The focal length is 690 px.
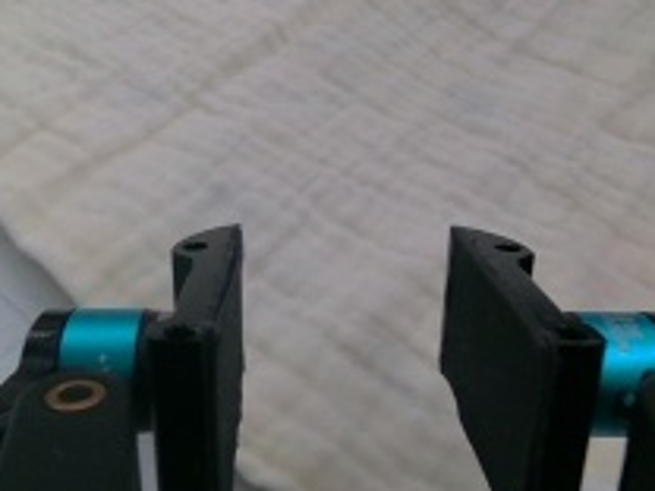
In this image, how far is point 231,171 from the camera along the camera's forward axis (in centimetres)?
17.6

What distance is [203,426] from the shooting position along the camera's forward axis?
0.243ft

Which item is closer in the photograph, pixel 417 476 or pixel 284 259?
pixel 417 476

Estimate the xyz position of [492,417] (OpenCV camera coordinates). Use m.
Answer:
(0.021, 0.022, 0.090)

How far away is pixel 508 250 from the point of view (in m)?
0.10

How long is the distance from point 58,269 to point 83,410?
0.303ft

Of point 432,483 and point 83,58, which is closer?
point 432,483

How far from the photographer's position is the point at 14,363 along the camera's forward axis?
134mm

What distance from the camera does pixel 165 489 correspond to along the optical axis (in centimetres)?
7.6

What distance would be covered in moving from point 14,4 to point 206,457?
0.18 m

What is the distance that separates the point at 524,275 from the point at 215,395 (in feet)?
0.14

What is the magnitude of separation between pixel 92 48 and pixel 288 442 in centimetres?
13.3

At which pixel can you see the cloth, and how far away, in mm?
(322, 80), 204 mm

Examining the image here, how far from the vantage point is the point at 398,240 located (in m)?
0.17

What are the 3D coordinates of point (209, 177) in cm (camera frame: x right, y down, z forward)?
(-3.0, -1.7, 17.3)

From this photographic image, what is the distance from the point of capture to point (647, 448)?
2.75 inches

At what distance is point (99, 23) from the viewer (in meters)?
0.21

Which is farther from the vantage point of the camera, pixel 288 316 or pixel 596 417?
pixel 288 316
